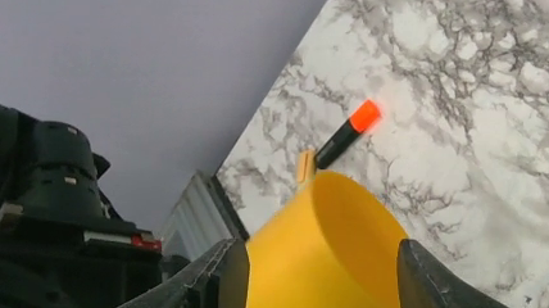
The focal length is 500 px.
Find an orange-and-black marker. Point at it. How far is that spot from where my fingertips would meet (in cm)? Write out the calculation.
Where the fingertips would meet: at (320, 249), depth ~ 14.9 cm
Orange-and-black marker: at (366, 116), depth ~ 59.4 cm
Forward = object depth - fingertip depth = 59.4 - 14.9 = 44.5 cm
Right of the fingertips ~ 3.7 cm
Down from the fingertips ~ -9.9 cm
Straight-line distance = sqrt(forward**2 + right**2 + down**2) = sqrt(44.5**2 + 3.7**2 + (-9.9)**2) = 45.7 cm
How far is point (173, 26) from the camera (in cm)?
71.0
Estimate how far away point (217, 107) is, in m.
0.813
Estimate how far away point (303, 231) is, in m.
0.205
